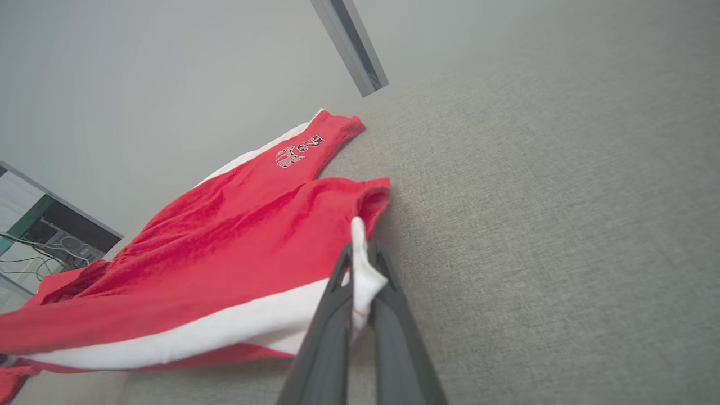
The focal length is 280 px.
point (427, 249) distance to camera - 167 millimetres
front-most of point (342, 157), point (441, 34) - point (342, 157)
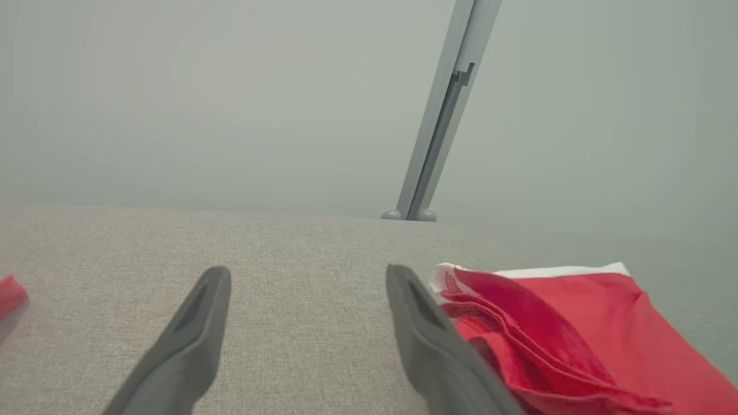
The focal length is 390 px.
point (109, 213) distance to camera - 325 millimetres
front-most of point (499, 124), point (198, 151) - point (198, 151)
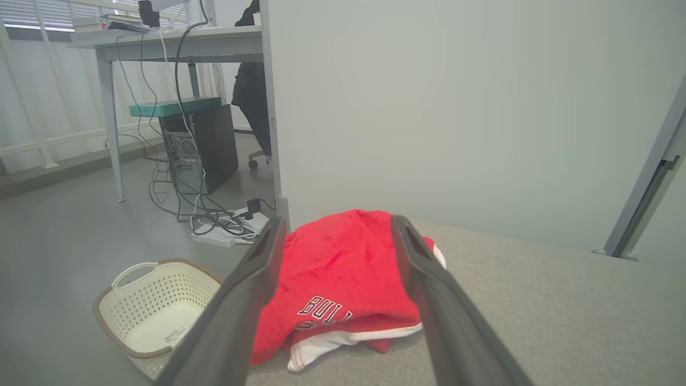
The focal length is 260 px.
point (350, 158) distance to camera - 813 millimetres
front-most of point (468, 216), point (98, 98) - point (468, 216)
